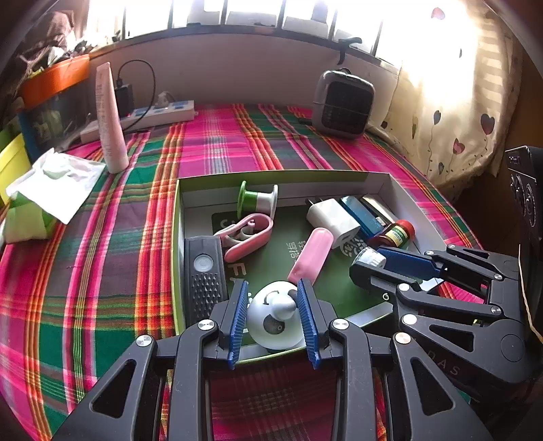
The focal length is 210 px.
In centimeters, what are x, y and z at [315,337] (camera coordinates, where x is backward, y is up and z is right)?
(-7.2, -4.1, 1.7)

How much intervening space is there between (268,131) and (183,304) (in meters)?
0.31

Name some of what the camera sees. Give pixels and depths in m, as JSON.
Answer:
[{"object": "worktop", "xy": [102, 258], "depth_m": 0.137}]

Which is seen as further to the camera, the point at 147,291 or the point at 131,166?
the point at 131,166

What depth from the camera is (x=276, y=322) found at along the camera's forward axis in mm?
111

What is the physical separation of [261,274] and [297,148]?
0.23 metres

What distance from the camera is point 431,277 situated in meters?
0.12

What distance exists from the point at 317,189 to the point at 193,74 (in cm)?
45.3

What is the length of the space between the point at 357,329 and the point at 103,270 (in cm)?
18.3

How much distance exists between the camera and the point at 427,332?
0.214ft

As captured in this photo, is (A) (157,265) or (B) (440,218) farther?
(B) (440,218)

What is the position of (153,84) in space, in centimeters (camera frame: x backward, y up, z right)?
(-37.3, 37.2, -29.8)

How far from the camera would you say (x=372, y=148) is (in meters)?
0.38

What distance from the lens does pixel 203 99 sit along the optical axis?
0.44 m

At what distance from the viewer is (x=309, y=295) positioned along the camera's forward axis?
3.94 inches

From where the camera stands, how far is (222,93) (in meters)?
0.44

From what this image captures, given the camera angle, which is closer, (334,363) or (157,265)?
(334,363)

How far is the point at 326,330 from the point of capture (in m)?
0.07
